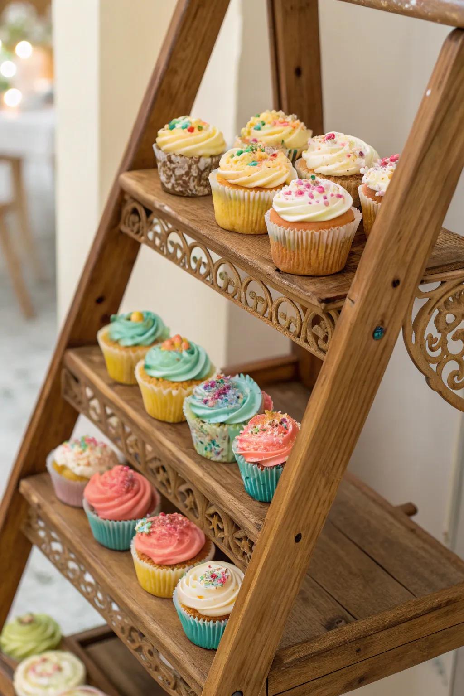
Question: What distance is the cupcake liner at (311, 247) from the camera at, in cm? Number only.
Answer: 97.9

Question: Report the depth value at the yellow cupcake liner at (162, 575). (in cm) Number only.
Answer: 116.1

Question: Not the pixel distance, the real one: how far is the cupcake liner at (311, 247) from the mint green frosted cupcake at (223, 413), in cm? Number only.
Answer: 20.4

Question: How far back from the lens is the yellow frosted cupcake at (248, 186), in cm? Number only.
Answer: 106.2

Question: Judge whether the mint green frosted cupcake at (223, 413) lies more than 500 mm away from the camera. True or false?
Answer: true

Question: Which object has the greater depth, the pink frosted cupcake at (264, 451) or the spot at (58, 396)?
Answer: spot at (58, 396)

